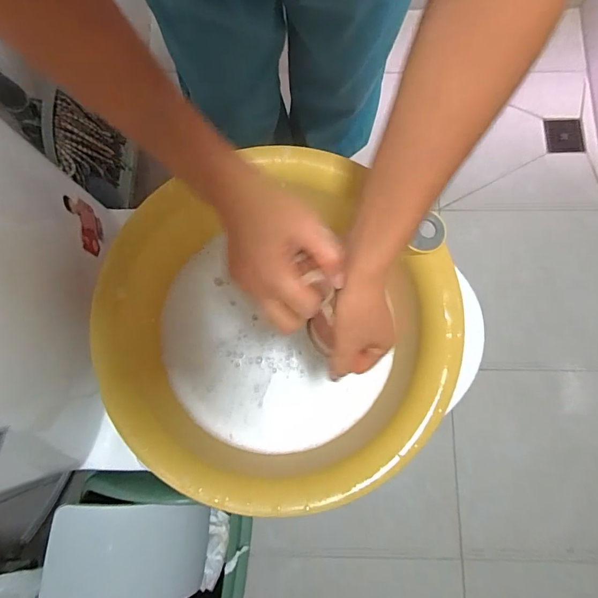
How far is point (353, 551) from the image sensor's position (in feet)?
2.93

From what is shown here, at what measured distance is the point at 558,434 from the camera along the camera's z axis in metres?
0.92

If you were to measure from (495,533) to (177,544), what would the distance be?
67.4cm

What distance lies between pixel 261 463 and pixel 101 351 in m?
0.25

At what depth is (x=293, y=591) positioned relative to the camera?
33.46 inches

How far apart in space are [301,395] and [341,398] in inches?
1.83

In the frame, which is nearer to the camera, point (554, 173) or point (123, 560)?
point (123, 560)

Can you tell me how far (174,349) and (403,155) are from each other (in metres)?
0.35

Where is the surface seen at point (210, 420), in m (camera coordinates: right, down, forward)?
(-0.104, 0.143, 0.472)

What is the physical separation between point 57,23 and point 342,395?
41.8 centimetres

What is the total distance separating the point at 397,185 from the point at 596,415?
954 millimetres

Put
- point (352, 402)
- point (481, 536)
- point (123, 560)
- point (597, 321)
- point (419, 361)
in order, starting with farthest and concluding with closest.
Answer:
1. point (597, 321)
2. point (481, 536)
3. point (123, 560)
4. point (352, 402)
5. point (419, 361)

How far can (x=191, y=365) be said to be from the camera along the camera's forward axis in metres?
0.49

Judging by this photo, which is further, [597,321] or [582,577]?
[597,321]

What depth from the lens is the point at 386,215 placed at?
0.945ft

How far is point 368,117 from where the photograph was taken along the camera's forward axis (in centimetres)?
72.8

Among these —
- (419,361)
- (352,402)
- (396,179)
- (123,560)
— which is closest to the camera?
(396,179)

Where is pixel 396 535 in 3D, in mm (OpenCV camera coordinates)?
(216, 527, 899)

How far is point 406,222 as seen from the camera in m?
0.29

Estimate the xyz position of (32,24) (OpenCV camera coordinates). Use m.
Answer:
(-0.169, -0.174, 0.256)

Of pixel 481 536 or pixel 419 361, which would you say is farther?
pixel 481 536

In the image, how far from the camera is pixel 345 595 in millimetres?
854

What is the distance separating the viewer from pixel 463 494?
35.09 inches
